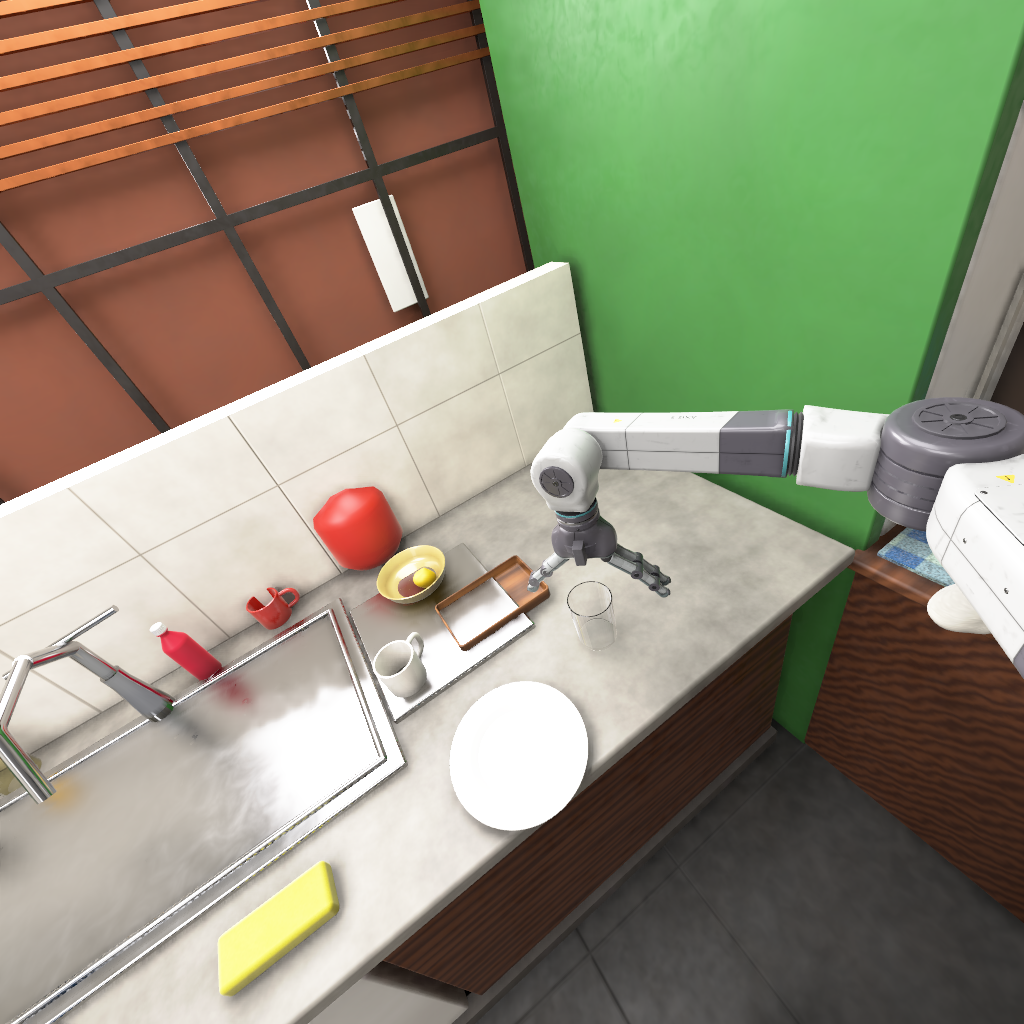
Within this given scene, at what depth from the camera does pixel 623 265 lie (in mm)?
1057

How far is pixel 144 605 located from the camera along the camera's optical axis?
3.311 feet

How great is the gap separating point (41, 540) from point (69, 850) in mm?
556

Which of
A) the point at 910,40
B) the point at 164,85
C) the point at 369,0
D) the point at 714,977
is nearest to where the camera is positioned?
the point at 910,40

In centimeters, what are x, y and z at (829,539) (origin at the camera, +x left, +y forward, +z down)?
(-62.9, 91.5, 5.5)

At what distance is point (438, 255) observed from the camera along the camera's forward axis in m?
1.409

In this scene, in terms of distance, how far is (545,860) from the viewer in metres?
0.981

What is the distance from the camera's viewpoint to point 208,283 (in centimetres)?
116.2

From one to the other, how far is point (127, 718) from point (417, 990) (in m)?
0.849

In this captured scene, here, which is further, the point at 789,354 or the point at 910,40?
the point at 789,354

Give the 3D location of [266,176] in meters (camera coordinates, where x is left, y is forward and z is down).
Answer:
(0.601, 1.130, -0.821)

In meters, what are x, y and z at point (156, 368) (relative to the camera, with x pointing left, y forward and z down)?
(0.912, 1.184, -0.368)

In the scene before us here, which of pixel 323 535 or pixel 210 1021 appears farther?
pixel 323 535

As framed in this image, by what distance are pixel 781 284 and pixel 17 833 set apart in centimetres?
170.4

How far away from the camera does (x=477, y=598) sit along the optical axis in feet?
3.345

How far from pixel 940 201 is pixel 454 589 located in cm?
99.4

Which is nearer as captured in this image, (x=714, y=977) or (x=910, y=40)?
(x=910, y=40)

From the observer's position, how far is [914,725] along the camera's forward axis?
1001 millimetres

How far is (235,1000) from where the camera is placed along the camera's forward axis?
0.607 meters

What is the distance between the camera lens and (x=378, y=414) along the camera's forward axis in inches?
42.83

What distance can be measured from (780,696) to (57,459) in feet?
6.907

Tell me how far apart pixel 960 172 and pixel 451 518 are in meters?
1.102

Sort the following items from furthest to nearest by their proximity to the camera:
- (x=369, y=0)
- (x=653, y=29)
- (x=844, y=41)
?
(x=369, y=0) → (x=653, y=29) → (x=844, y=41)
